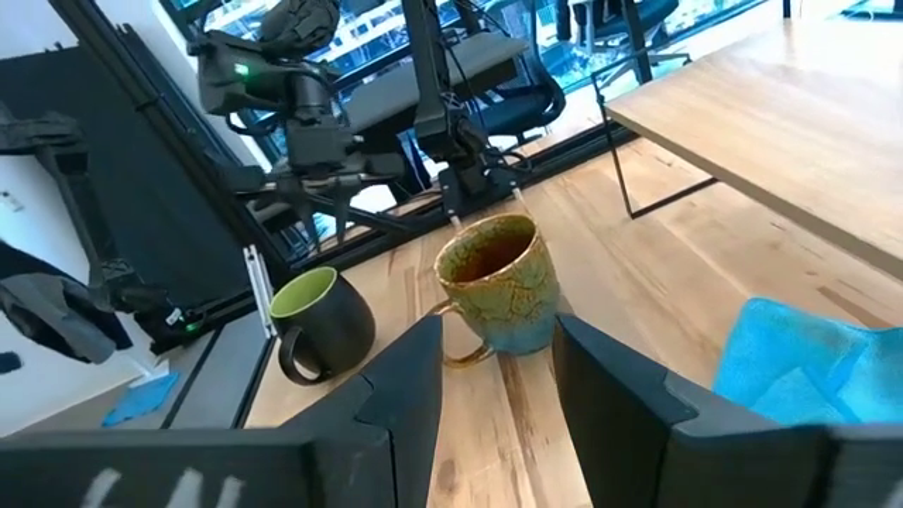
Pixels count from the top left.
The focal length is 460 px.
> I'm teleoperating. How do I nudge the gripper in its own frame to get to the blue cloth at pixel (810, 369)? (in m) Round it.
right by 0.21 m, then down by 0.12 m, then forward by 0.15 m
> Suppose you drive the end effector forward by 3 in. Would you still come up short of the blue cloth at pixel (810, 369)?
yes
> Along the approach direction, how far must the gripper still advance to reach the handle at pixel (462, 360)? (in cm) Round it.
29 cm
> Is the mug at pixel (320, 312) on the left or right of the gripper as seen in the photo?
left
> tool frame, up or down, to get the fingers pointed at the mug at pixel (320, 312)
down
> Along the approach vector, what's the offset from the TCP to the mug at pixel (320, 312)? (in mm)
333 mm
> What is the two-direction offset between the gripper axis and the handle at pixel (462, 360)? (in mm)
left by 11 mm, then down by 203 mm
